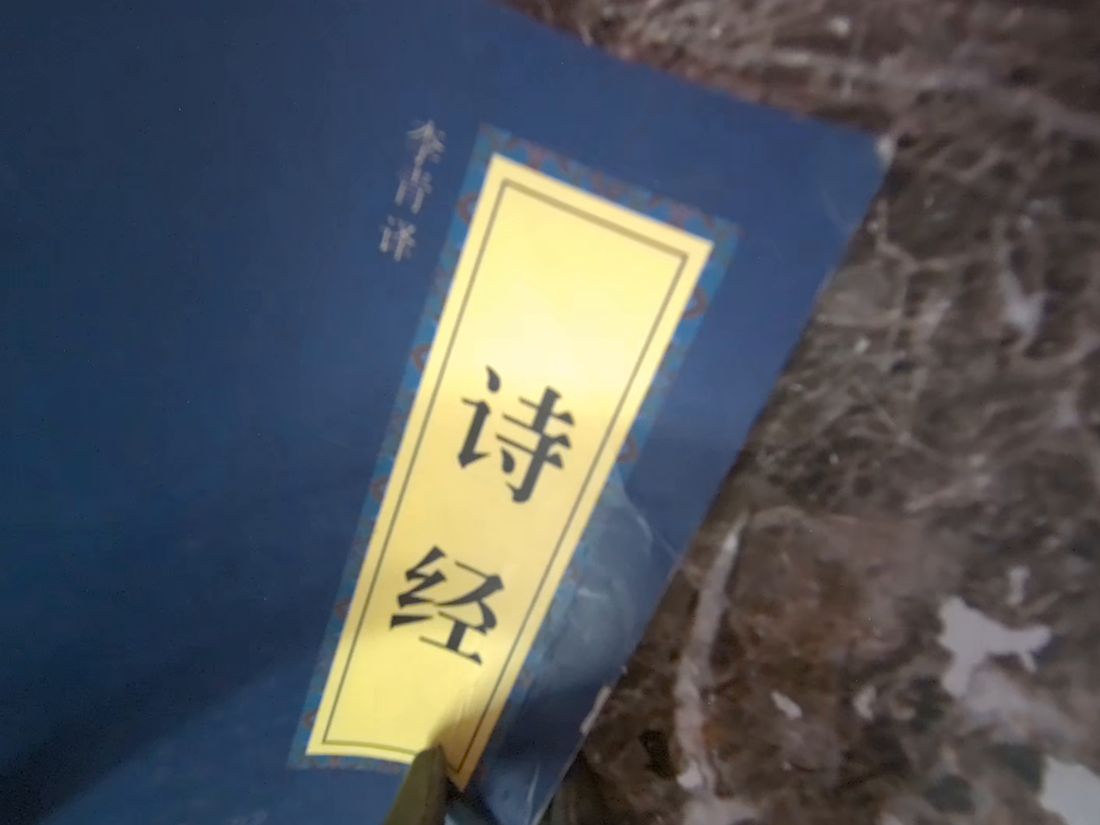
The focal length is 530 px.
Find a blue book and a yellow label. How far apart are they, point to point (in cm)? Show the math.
Blue book: at (444, 313), depth ≈ 7.3 cm
Yellow label: at (574, 280), depth ≈ 7.1 cm
Offset in the image plane ≈ 1.8 cm
Depth offset = 7.3 − 7.1 = 0.2 cm
Straight-line distance = √(offset in the image plane² + depth offset²) = √(1.8² + 0.2²) = 1.8 cm
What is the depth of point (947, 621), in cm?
7.1
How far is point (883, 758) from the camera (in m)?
0.077
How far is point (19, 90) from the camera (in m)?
0.066
